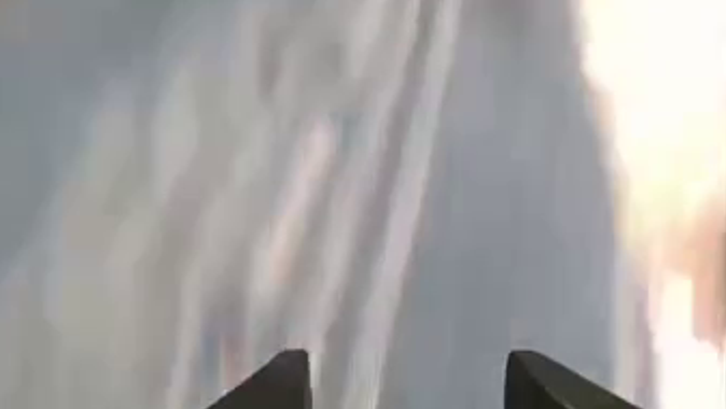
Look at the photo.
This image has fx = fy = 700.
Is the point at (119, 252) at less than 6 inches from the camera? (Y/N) N
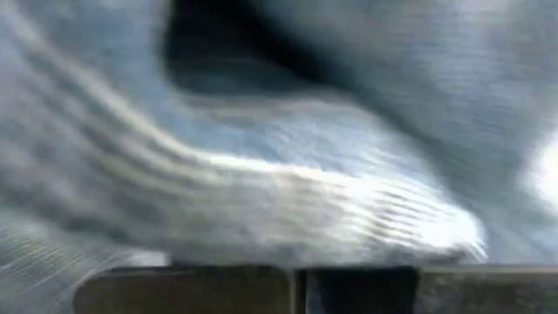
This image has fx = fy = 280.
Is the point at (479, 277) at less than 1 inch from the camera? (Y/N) N
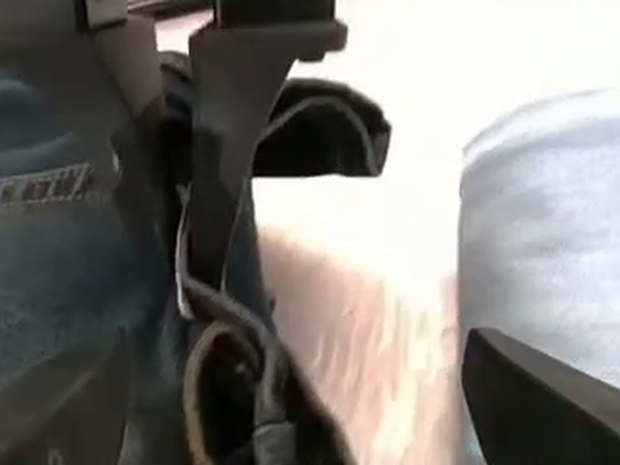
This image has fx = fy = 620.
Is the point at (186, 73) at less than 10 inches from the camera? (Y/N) Y
